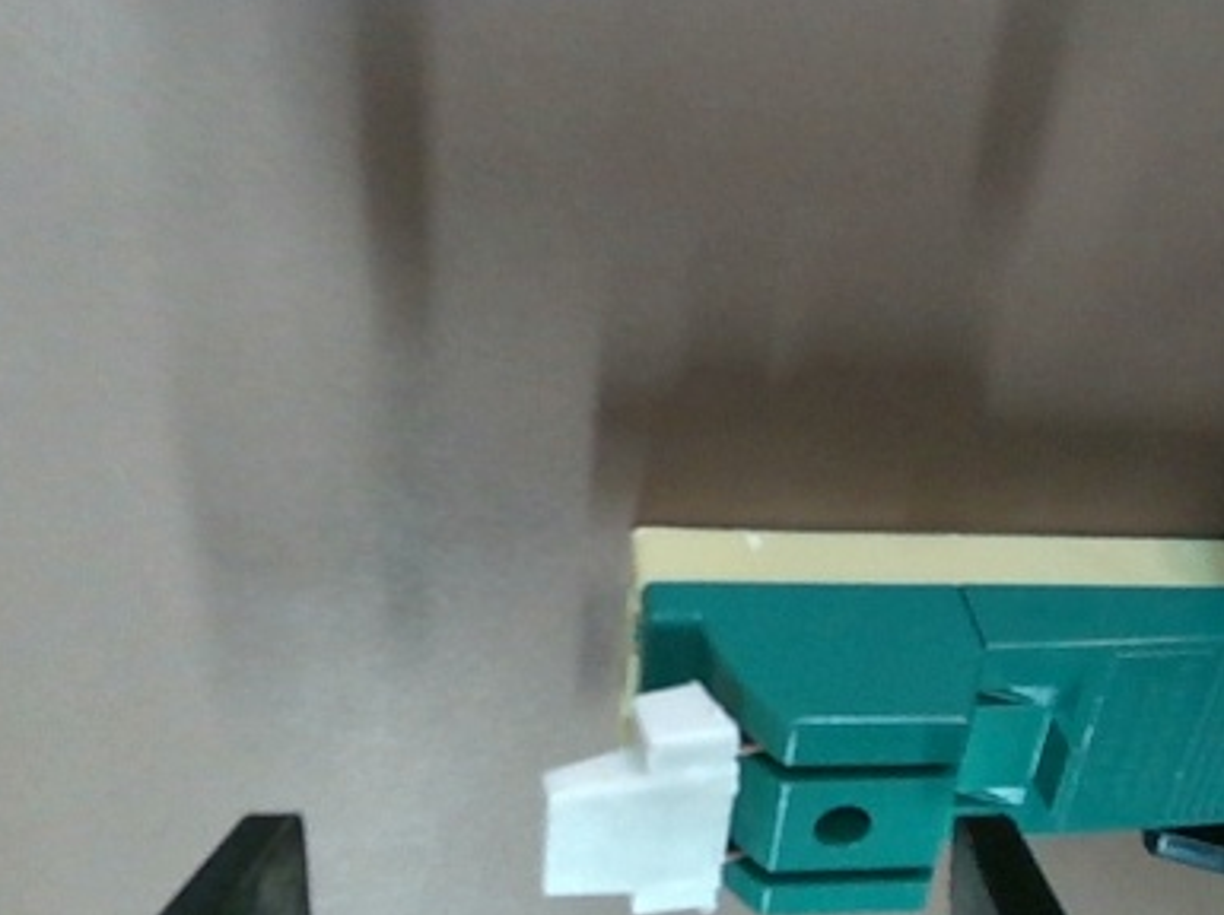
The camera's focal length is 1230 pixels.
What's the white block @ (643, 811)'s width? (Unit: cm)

2.5 centimeters wide.

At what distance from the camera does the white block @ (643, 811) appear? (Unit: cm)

The white block @ (643, 811) sits about 17.0 centimeters away.

